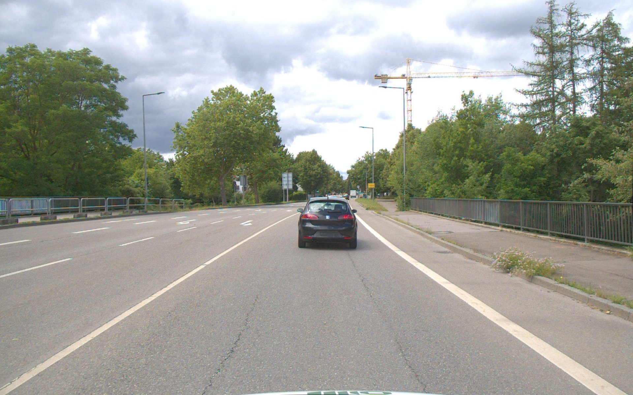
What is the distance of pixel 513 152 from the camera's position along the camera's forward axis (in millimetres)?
34751

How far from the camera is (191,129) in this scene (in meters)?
66.2

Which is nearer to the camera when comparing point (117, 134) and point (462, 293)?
point (462, 293)

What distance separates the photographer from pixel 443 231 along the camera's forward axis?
19.9m

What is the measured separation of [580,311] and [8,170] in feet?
109

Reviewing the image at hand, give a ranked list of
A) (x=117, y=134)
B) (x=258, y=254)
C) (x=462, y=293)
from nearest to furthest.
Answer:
(x=462, y=293) < (x=258, y=254) < (x=117, y=134)

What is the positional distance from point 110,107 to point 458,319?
39.2 m

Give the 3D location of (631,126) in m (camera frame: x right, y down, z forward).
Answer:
(8.23, -1.73, 14.15)

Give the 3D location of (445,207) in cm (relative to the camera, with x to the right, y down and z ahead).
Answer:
(699, 69, 2997)

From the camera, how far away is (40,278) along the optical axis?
9.30m

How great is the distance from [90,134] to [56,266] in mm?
25672

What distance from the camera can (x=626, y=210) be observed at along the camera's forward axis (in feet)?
39.5

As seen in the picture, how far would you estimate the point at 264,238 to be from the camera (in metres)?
18.5

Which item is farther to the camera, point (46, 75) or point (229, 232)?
point (46, 75)

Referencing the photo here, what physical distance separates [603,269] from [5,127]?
33.9 metres

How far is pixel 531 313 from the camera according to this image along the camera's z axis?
23.0ft

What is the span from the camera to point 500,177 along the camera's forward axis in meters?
35.6

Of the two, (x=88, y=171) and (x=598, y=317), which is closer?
(x=598, y=317)

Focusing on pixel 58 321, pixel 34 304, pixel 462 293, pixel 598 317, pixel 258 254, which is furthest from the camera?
pixel 258 254

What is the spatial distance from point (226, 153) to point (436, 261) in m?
54.7

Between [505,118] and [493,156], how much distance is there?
9.64 m

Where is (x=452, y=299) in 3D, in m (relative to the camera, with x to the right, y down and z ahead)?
(1.94, 1.49, 7.88)

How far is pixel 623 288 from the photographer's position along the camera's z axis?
8.08 metres
